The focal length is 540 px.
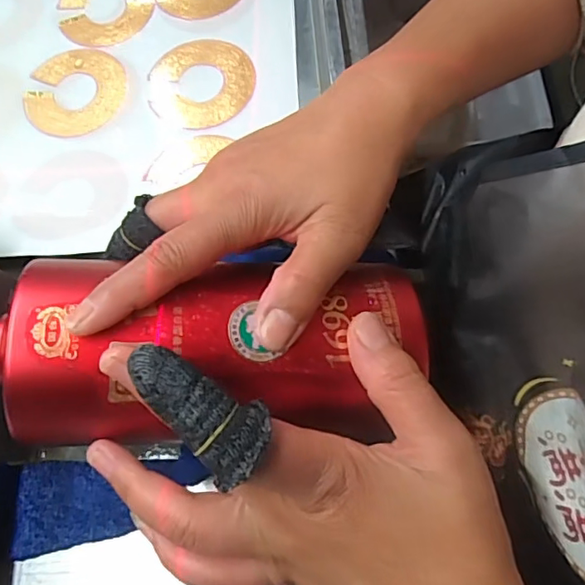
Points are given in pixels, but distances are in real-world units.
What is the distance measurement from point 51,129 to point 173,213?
214mm

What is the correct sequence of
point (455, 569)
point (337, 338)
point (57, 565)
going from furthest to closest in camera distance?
point (57, 565), point (337, 338), point (455, 569)

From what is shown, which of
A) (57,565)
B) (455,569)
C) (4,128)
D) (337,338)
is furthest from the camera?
(4,128)

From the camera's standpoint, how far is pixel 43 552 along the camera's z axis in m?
0.312

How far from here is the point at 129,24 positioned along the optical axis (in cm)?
41.9

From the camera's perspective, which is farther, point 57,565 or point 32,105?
point 32,105

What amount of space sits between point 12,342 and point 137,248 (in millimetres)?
72

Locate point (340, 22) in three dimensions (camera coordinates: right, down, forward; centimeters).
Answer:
(3.5, -20.4, 38.9)

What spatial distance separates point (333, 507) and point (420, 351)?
82 mm

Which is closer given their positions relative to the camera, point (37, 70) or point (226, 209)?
point (226, 209)

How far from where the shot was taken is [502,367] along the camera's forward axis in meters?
0.285

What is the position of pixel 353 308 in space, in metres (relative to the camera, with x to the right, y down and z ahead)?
(0.025, 0.005, 0.236)

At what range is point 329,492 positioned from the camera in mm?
200

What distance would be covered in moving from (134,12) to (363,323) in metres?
0.359

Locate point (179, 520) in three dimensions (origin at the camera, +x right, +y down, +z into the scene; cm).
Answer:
(-4.4, 8.5, 21.0)

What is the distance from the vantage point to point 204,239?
21.8 cm

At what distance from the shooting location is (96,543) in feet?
1.028

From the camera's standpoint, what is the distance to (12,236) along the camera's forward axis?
0.347 m

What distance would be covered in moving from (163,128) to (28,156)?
105mm

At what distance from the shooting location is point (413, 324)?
0.254 meters

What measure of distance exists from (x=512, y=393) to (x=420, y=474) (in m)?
0.109

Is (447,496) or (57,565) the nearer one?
(447,496)

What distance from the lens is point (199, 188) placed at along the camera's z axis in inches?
9.56
